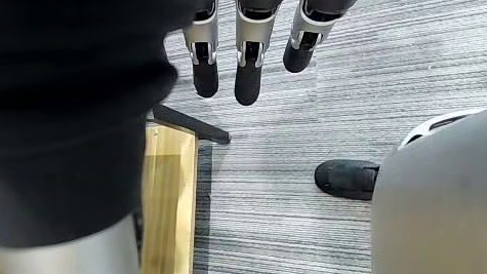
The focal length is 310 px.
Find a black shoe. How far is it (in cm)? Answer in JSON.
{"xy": [349, 180], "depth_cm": 50.6}
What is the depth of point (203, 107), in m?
0.68
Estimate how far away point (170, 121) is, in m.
0.47
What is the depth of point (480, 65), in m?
0.48
